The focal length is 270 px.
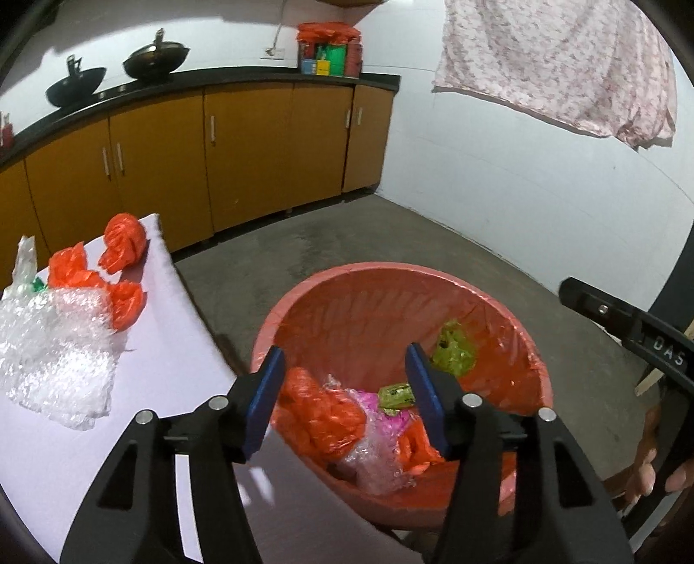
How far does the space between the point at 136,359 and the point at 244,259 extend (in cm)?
97.2

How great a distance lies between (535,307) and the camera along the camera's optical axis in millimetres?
1044

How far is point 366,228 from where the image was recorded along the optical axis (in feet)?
4.583

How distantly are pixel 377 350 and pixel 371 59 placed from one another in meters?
1.833

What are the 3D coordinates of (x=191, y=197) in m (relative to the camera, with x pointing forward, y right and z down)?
(0.919, -0.632, -0.347)

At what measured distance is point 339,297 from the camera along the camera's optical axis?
0.981ft

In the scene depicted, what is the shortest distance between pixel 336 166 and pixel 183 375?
1418 mm

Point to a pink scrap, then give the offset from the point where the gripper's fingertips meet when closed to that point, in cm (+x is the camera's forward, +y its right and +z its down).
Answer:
[386,419], offset (17.8, 5.3, 14.1)

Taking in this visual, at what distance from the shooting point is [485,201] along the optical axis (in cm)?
127.1

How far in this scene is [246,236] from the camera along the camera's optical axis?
1.214m

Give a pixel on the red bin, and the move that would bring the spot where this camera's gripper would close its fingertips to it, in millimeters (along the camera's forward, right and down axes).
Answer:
(497, 308), offset (142, 176, -5)

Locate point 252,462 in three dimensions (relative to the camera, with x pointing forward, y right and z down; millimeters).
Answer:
(125, -56, 107)

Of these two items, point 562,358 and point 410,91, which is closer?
point 562,358

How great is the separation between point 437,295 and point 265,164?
3.482ft

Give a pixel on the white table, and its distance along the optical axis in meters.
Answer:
(174, 347), 0.179 meters

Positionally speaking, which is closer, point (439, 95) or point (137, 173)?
point (137, 173)

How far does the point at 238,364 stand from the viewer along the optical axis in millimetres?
719

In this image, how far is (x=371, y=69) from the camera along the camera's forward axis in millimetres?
1343

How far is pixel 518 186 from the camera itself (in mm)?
1089

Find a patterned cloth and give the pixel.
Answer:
(564, 61)

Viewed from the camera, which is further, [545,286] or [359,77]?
[359,77]
